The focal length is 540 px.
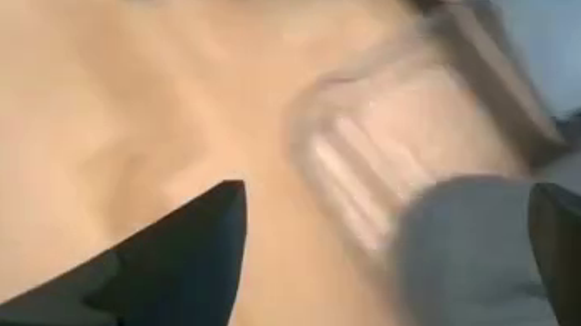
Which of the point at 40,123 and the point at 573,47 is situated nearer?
the point at 40,123

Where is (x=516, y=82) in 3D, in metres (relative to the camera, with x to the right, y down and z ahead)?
(0.188, -0.067, 0.428)

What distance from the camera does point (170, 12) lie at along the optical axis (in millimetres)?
429

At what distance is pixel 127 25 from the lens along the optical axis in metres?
0.427

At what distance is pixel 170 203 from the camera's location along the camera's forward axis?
16.27 inches

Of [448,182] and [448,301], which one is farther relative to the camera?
[448,182]

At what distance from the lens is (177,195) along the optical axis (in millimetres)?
414

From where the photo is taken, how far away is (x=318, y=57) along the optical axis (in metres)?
0.430

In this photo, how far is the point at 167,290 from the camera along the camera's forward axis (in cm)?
7.0

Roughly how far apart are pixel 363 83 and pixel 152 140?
0.168 meters

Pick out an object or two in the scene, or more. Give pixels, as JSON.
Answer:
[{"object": "hat", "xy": [526, 273]}, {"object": "clear stand", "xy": [368, 140]}]

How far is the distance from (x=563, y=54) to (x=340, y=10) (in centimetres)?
112.5

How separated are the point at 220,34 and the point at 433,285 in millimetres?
249

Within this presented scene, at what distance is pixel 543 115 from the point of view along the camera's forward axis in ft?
1.399

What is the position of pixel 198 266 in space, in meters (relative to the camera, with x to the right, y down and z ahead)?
(-0.013, 0.015, 0.080)

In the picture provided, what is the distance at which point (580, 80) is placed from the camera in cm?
131.8
